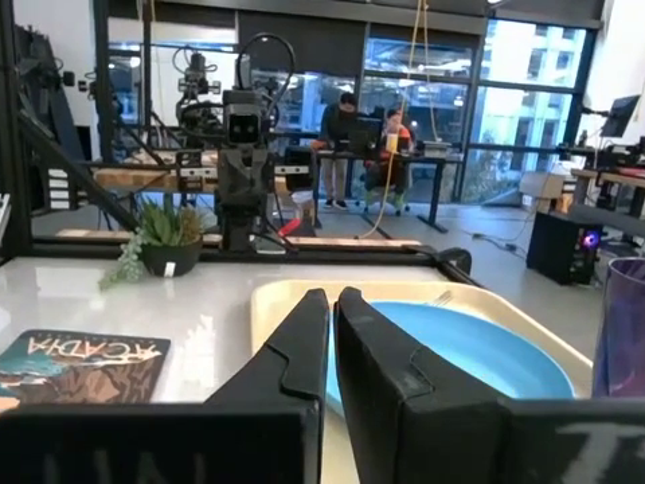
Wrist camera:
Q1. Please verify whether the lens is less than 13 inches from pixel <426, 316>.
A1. nope

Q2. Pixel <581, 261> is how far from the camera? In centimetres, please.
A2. 342.5 centimetres

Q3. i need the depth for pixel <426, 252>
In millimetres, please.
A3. 866 millimetres

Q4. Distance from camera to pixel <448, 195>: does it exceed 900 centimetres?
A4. nope

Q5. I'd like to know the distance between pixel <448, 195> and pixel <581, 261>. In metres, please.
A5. 2.144 metres

